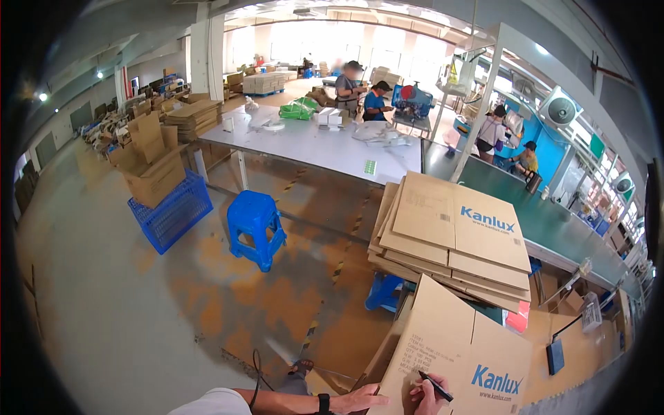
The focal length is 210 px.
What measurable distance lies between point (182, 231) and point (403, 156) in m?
2.24

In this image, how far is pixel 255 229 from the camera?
1374 millimetres

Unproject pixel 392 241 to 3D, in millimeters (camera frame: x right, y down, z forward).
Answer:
(217, 119, 822)

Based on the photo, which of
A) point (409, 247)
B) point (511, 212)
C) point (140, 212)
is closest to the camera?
point (409, 247)

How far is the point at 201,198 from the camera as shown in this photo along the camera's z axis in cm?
188.2

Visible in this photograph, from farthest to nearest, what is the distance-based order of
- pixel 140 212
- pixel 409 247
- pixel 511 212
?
pixel 140 212 > pixel 511 212 > pixel 409 247

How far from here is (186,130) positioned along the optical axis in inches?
58.54

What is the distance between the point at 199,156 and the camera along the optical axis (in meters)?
2.02

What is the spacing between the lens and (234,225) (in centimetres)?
140.6

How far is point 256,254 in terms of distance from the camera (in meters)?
1.49

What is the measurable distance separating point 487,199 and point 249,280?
177.7 centimetres

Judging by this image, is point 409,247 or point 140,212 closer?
point 409,247

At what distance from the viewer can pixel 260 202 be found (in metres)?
1.43

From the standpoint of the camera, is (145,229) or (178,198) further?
(178,198)

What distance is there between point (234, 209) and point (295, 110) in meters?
1.35

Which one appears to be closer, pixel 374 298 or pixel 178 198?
pixel 374 298

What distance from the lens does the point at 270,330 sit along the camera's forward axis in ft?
4.25

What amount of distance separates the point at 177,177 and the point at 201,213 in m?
0.47

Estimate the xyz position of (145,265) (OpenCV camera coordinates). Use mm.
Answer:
(-1745, 491, 1288)

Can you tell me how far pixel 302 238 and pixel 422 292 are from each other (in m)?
1.47

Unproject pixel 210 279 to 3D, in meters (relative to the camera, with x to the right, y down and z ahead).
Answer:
(-1.021, 0.544, 1.426)

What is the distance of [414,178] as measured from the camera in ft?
3.76

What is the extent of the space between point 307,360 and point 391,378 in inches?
40.90
